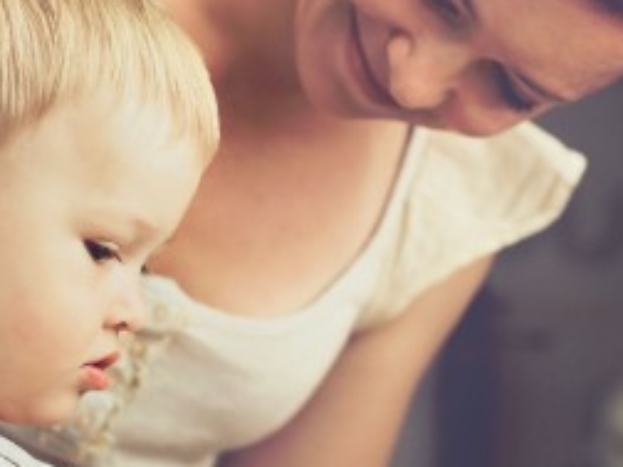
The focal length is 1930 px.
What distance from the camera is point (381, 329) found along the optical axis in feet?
4.15

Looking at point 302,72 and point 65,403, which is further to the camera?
point 302,72

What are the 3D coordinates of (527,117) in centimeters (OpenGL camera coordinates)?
(12, 6, -106)

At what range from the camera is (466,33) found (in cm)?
97

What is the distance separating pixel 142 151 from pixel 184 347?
1.15 ft

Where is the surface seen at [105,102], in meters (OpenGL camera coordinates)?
(-0.08, 0.05, -0.75)

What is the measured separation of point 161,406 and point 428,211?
24 centimetres

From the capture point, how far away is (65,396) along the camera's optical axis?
2.52 ft

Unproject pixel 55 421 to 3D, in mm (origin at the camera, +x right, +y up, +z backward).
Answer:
(-104, -77, -782)

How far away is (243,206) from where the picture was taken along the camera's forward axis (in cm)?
116

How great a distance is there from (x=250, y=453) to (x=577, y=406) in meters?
1.19

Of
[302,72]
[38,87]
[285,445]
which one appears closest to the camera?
[38,87]

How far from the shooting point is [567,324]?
239 cm

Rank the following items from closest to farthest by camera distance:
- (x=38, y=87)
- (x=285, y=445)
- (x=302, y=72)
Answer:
(x=38, y=87), (x=302, y=72), (x=285, y=445)

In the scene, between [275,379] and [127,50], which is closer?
[127,50]

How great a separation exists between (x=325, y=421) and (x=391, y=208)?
0.15m

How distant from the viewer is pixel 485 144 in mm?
1284

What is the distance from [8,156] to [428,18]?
0.98ft

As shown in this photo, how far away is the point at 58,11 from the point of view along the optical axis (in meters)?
0.75

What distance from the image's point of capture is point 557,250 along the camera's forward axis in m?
2.38

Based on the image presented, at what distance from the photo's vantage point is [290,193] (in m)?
1.19

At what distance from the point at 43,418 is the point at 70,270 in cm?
7

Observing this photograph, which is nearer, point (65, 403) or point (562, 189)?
point (65, 403)
